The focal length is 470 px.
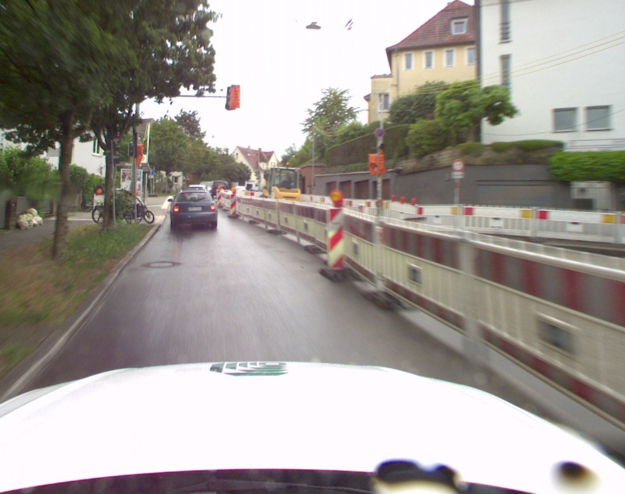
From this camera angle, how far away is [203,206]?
15.8 meters

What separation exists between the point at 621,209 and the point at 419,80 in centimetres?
2359

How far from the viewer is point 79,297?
19.1 feet

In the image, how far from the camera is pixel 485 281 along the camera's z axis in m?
4.36

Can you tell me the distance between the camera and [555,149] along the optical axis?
18.4 metres

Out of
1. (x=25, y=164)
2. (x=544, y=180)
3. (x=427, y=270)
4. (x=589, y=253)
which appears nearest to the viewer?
(x=589, y=253)

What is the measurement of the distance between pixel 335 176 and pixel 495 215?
1592 cm

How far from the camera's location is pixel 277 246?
11901mm

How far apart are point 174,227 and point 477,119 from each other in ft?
41.8

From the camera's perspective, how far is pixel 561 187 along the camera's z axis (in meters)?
18.3

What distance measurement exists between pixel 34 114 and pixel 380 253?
1054 cm

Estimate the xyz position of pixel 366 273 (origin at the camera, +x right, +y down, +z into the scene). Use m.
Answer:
(0.73, 0.35, 7.10)

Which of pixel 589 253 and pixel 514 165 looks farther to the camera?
pixel 514 165

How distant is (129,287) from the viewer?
6.91 m

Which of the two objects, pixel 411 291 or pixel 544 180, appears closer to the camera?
pixel 411 291

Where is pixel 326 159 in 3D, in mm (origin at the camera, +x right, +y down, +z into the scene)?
(863, -6497, 35050)

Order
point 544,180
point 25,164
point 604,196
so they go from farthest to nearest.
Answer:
1. point 604,196
2. point 544,180
3. point 25,164

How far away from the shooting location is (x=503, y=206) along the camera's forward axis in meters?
17.1

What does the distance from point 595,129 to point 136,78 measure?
60.0 feet

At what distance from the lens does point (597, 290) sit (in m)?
3.08

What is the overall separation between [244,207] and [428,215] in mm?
7713

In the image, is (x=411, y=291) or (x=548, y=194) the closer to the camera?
(x=411, y=291)

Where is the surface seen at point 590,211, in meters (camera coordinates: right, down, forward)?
(10.47, -1.49, 19.85)
